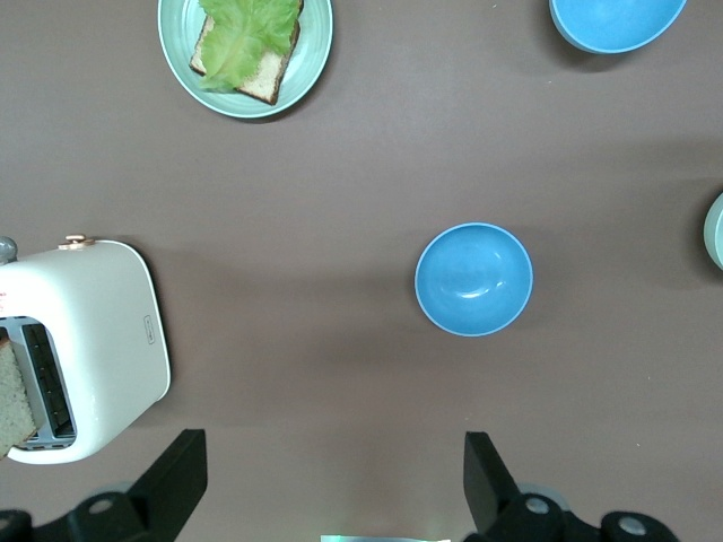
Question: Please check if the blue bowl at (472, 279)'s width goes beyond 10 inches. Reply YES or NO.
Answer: NO

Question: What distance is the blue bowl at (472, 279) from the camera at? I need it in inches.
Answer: Roughly 21.4 inches

